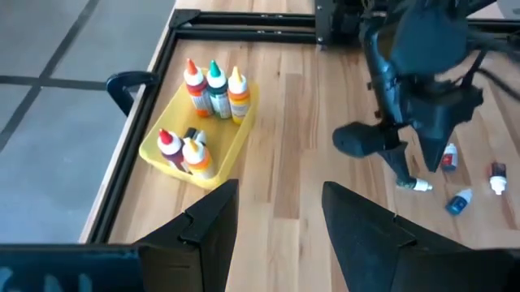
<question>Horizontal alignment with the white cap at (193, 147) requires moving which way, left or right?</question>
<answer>left</answer>
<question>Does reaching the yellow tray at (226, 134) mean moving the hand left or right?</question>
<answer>left</answer>
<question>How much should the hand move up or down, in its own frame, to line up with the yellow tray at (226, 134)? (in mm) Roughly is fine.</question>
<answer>79 millimeters down</answer>
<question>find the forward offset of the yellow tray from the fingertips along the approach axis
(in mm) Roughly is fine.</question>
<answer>347 millimeters</answer>
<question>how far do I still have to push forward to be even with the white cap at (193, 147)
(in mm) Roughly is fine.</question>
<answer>218 millimeters</answer>
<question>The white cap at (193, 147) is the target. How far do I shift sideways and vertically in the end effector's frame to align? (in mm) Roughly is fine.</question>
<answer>97 millimeters left, 57 millimeters down</answer>
